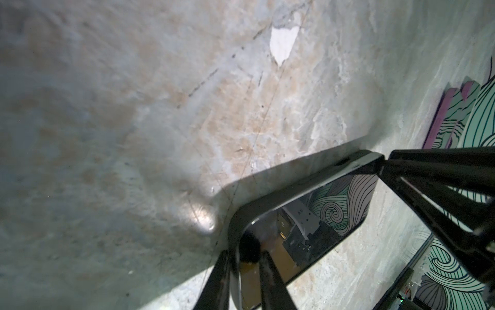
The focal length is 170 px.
Q1. From fingertips to the phone, what's the distance, in mm? No need to be exact.
A1. About 39 mm

